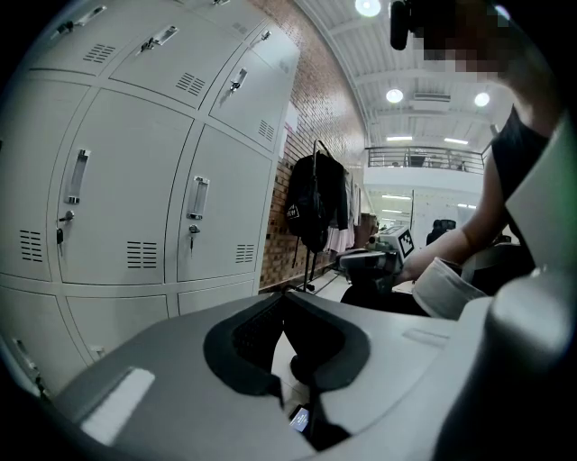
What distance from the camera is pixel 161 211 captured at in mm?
244

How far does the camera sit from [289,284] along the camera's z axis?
64.20 inches
